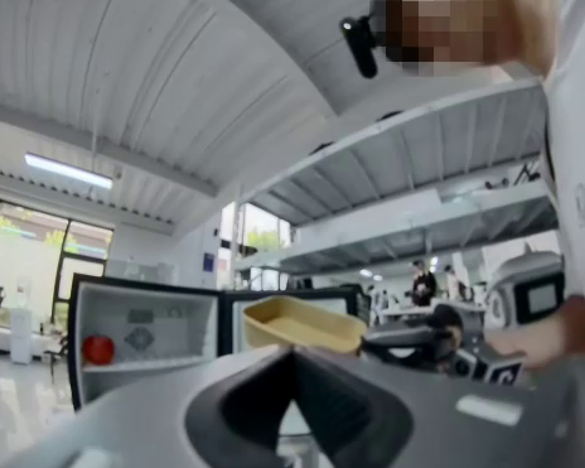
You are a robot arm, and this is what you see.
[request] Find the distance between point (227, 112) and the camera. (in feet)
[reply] 5.2
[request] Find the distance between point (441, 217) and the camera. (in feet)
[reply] 1.6
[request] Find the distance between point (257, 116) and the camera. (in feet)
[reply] 5.4
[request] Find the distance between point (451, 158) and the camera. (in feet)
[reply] 2.6
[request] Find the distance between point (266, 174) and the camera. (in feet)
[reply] 6.6
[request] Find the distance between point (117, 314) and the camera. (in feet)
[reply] 1.4
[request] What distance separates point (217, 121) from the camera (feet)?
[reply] 5.4
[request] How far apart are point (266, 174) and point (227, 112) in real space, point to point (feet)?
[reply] 2.4
